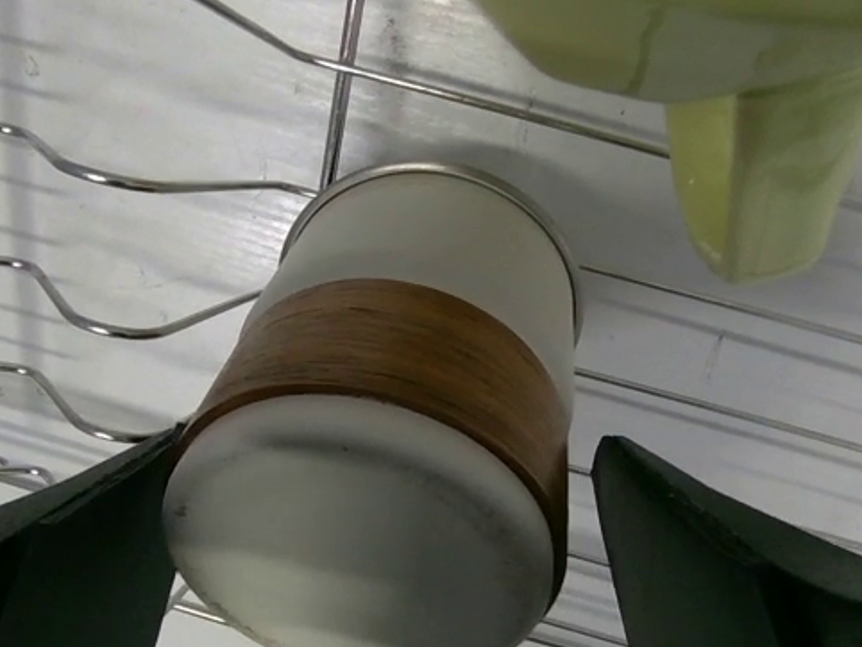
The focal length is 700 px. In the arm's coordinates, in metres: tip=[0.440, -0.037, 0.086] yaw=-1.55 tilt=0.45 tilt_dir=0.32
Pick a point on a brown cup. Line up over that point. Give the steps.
Brown cup: at (390, 415)
Spot straight below the gripper: (395, 446)
Error right in the image ≈ 0.008 m
Error up in the image ≈ 0.033 m
Image right, in the arm's axes = (cos(yaw), sin(yaw)) = (cos(-1.55), sin(-1.55)) = (0.021, -1.000)
Image up, in the arm's axes = (-sin(yaw), cos(yaw)) = (1.000, 0.021)
Move = error right × image right + error up × image up = 0.008 × (0.021, -1.000) + 0.033 × (1.000, 0.021) = (0.033, -0.007) m
Target = tip + move = (0.440, -0.037) + (0.033, -0.007) = (0.473, -0.044) m
Length of the move = √(0.033² + (-0.007)²) = 0.034 m
Lined up before moving (within 0.02 m)? 0.034 ≥ 0.02, so no
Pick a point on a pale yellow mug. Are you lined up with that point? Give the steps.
Pale yellow mug: at (694, 11)
Spot straight below the gripper: (395, 446)
Error right in the image ≈ 0.036 m
Error up in the image ≈ 0.082 m
Image right, in the arm's axes = (cos(yaw), sin(yaw)) = (cos(-1.55), sin(-1.55)) = (0.021, -1.000)
Image up, in the arm's axes = (-sin(yaw), cos(yaw)) = (1.000, 0.021)
Move = error right × image right + error up × image up = 0.036 × (0.021, -1.000) + 0.082 × (1.000, 0.021) = (0.083, -0.034) m
Target = tip + move = (0.440, -0.037) + (0.083, -0.034) = (0.523, -0.071) m
Length of the move = √(0.083² + (-0.034)²) = 0.090 m
Lined up (within 0.02 m)? 0.090 ≥ 0.02, so no
